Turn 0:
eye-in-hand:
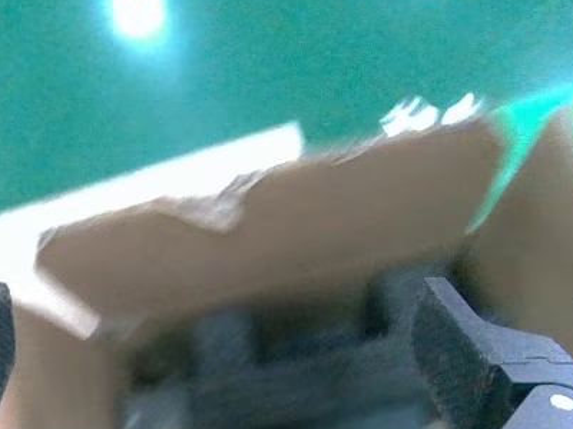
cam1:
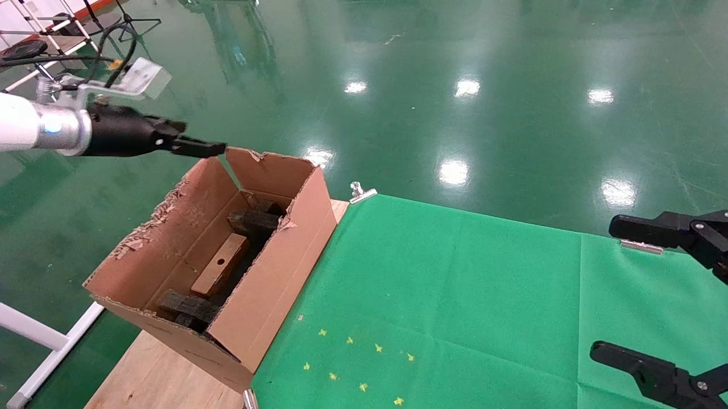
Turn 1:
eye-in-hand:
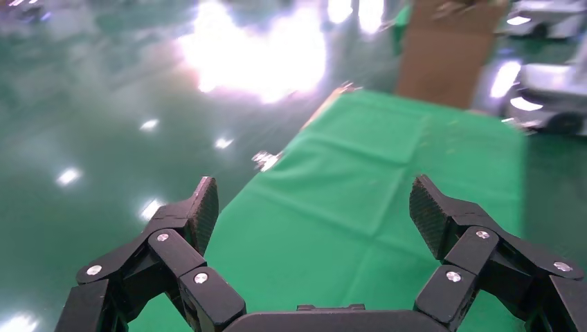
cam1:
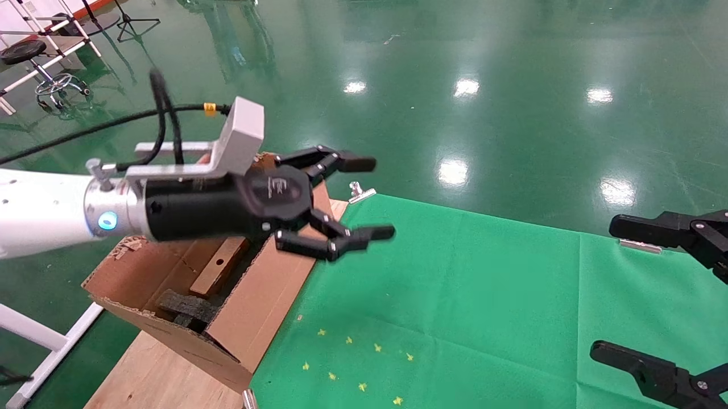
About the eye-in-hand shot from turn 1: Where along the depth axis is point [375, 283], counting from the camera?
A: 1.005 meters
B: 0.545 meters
B: 0.545 meters
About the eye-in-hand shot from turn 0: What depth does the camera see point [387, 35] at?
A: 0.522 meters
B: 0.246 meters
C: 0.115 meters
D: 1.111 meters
A: 0.522 meters
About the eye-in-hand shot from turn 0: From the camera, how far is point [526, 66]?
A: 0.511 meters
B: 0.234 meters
A: 0.511 meters
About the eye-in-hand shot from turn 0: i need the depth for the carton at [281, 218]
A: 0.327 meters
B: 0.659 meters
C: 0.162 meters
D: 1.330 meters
A: 0.327 meters
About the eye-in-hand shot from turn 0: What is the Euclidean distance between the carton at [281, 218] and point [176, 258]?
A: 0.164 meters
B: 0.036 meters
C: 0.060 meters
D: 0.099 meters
C: 0.060 meters
